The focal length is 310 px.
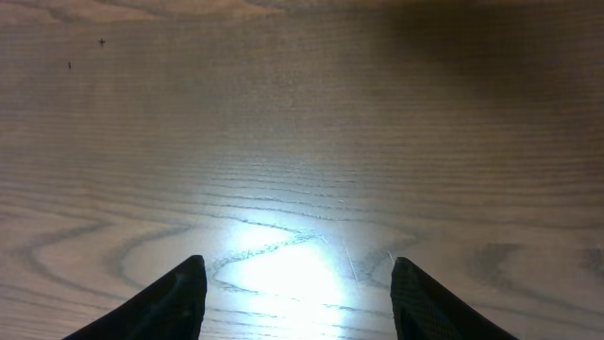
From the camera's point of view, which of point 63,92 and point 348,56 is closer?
point 348,56

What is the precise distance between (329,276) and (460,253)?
0.107 metres

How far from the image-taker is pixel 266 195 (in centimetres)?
26.0

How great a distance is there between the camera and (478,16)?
0.220 metres

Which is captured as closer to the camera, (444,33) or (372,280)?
(444,33)

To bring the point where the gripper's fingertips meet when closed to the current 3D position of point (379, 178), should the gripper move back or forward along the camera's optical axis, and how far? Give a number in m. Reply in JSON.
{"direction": "forward", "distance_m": 0.150}

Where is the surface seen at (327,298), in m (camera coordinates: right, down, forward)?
(0.025, 0.113, 0.265)

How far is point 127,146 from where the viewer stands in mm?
271

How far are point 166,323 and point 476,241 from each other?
244 mm

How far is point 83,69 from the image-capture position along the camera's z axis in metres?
0.266

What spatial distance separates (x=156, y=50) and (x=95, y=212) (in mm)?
159

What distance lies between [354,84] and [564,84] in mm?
150

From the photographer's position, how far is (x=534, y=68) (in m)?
0.220

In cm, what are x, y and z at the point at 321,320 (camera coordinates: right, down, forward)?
(2.0, 13.4, 26.9)

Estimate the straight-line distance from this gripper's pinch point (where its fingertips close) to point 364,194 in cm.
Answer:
16.3

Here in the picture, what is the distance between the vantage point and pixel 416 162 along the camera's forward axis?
0.240 metres

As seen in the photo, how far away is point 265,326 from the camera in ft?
0.908

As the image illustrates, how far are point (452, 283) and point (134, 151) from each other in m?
0.294

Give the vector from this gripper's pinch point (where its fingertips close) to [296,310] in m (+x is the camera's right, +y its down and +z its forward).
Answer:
(-0.002, 0.091, 0.176)

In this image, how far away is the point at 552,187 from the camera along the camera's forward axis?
0.229 meters

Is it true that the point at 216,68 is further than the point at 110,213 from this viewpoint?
No

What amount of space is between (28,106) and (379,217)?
33.0cm

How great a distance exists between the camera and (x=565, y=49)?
0.707ft

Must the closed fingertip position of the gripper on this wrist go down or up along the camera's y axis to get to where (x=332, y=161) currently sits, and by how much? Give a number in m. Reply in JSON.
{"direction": "up", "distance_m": 0.040}

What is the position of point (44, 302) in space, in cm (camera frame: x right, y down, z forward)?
(-25.7, 13.6, 30.7)
